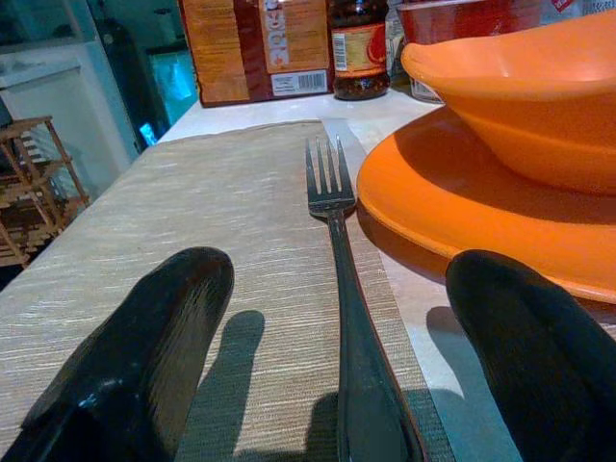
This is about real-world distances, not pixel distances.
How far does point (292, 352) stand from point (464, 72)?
0.639 ft

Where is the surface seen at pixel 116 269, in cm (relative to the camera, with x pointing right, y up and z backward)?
(-8.9, -1.7, -17.8)

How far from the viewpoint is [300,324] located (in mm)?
132

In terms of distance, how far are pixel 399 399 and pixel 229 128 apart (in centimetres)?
32.5

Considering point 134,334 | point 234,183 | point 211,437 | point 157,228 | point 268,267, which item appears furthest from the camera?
point 234,183

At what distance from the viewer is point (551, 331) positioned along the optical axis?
0.07m

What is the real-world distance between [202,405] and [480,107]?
14.0cm

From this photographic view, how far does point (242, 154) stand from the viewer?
0.29 m

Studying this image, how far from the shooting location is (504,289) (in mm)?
78

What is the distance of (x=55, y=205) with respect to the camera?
137.3 cm

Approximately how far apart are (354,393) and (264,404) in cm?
2.5

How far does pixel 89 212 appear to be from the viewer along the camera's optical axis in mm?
237

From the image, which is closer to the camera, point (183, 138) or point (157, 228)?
point (157, 228)

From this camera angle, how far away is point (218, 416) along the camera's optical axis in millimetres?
106

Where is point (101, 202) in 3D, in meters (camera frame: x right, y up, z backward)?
(-0.133, 0.018, -0.247)

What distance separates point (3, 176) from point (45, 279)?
56.44 inches

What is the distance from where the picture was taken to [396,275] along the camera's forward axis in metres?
0.15

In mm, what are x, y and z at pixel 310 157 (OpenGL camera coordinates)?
(0, 47, -251)

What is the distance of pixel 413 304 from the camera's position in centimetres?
13.2

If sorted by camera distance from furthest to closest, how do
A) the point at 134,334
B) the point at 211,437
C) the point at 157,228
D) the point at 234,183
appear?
the point at 234,183 → the point at 157,228 → the point at 211,437 → the point at 134,334

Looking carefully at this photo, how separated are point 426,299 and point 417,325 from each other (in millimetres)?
13

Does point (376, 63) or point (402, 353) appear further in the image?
point (376, 63)

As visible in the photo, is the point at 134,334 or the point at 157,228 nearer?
the point at 134,334
